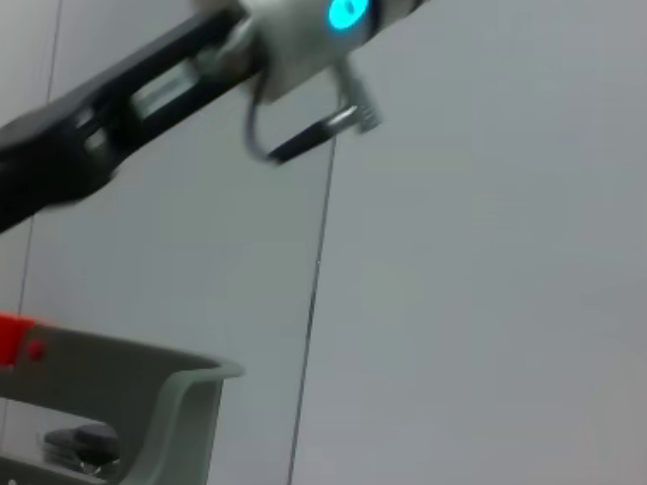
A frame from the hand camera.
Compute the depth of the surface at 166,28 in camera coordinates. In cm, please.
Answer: It's 73.8 cm away.
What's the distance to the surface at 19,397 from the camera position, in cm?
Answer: Its depth is about 46.3 cm.
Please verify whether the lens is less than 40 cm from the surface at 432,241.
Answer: no
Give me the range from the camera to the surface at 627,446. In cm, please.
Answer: Looks like 88.1 cm.
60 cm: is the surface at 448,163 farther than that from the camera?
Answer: yes
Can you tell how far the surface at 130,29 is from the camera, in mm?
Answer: I'd estimate 704 mm.
